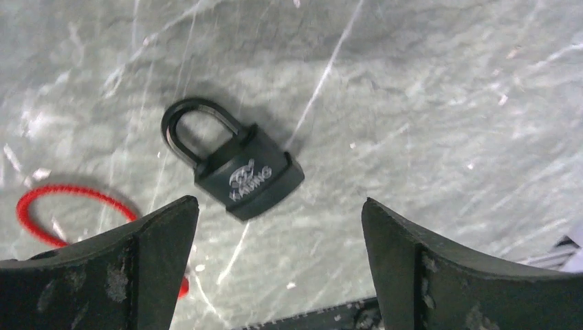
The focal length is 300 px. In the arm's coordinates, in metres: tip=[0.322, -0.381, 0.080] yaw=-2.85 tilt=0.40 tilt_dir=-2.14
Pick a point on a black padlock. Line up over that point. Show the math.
Black padlock: at (241, 168)
Spot straight below the gripper: (261, 159)
Offset right in the image ≈ -0.013 m
Offset up in the image ≈ -0.005 m
Image right, in the arm's axes = (cos(yaw), sin(yaw)) = (cos(-2.85), sin(-2.85)) = (-0.958, -0.287)
Image up, in the arm's axes = (-sin(yaw), cos(yaw)) = (0.287, -0.958)
Move = offset right × image right + offset up × image up = -0.013 × (-0.958, -0.287) + (-0.005) × (0.287, -0.958) = (0.011, 0.009) m
Target = tip + move = (0.322, -0.381) + (0.011, 0.009) = (0.333, -0.372) m
Length of the move = √(0.011² + 0.009²) = 0.014 m
Lined up before moving (within 0.02 m)? 0.014 < 0.02, so yes
